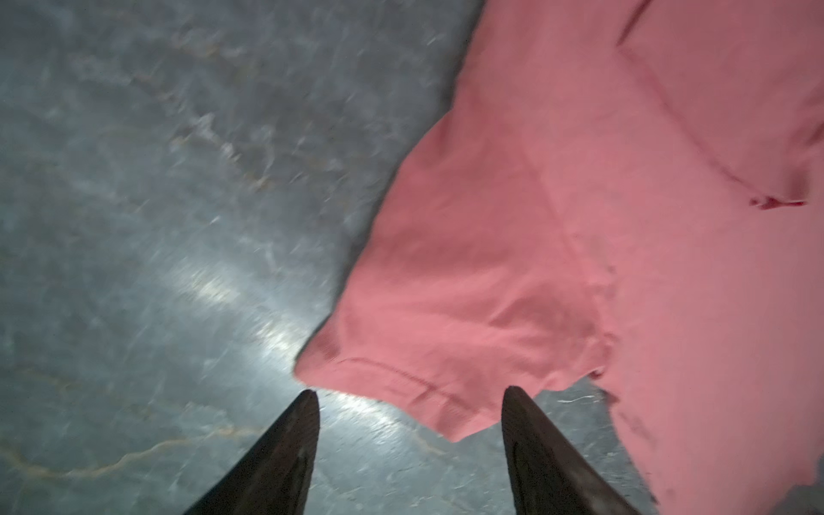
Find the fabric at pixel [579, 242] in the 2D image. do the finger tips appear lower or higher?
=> The finger tips are lower in the 2D image.
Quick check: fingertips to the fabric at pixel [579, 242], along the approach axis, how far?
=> 111 millimetres ahead.
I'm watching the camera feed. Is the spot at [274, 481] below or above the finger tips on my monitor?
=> The spot at [274, 481] appears below the finger tips in the image.
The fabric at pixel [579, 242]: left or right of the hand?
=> Easy: right.
